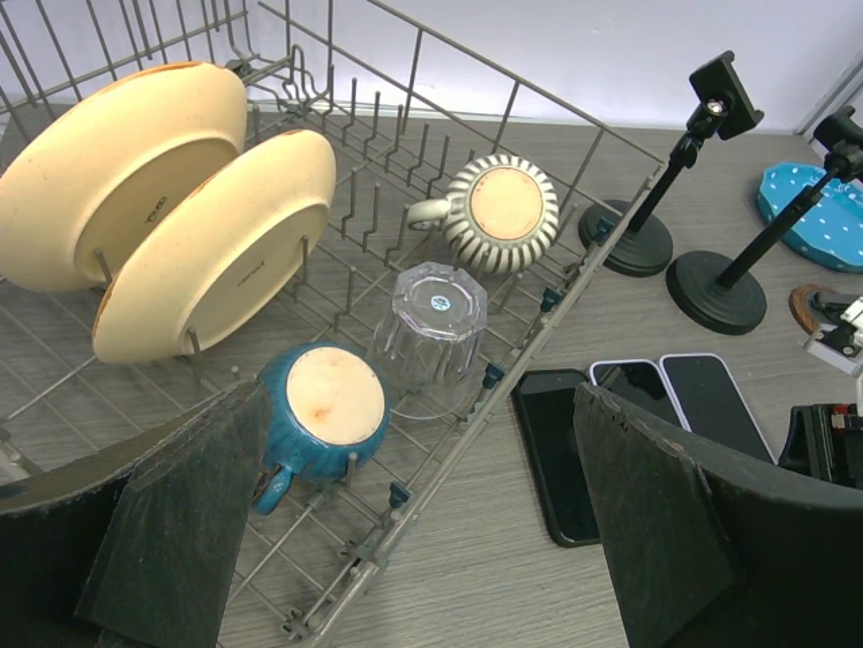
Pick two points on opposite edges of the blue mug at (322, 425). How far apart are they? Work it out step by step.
Real size ≈ 8.0 cm
Edges: (320, 481), (326, 343)
Size in pixels = √((326 − 320)² + (481 − 343)²) = 138 px
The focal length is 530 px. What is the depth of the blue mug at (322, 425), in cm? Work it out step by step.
Distance = focal length × real size ÷ size in pixels = 530 × 8.0 ÷ 138 = 30.7 cm
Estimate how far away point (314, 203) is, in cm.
32.8
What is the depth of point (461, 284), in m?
0.361
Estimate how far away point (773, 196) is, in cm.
71.4
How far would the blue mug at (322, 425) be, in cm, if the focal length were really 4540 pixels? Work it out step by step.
Distance = focal length × real size ÷ size in pixels = 4540 × 8.0 ÷ 138 = 263.2 cm
